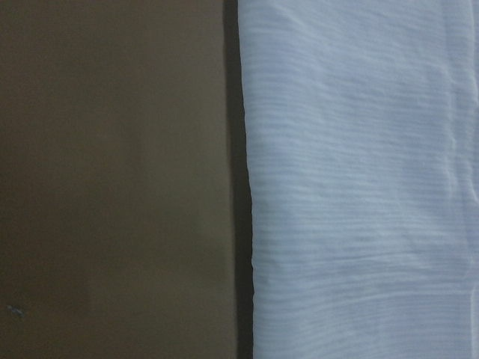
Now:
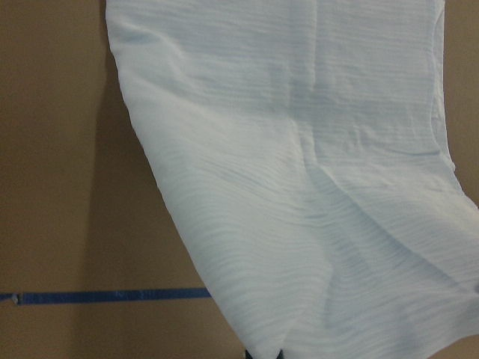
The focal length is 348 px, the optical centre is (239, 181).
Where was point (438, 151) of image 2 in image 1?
out of view
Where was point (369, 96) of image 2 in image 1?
out of view
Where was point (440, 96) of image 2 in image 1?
out of view
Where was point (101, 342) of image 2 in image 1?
out of view
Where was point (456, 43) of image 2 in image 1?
out of view
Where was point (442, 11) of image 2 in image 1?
out of view
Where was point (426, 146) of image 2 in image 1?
out of view
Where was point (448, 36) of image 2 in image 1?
out of view
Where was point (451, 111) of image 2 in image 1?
out of view
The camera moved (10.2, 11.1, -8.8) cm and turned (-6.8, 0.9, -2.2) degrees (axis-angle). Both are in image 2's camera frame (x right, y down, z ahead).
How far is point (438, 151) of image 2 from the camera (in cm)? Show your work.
Match in image 1: out of view, so can't triangulate
Depth by eye ≈ 42.0 cm
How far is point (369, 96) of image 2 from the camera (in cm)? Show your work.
Match in image 1: out of view, so can't triangulate
Depth by eye ≈ 38.3 cm
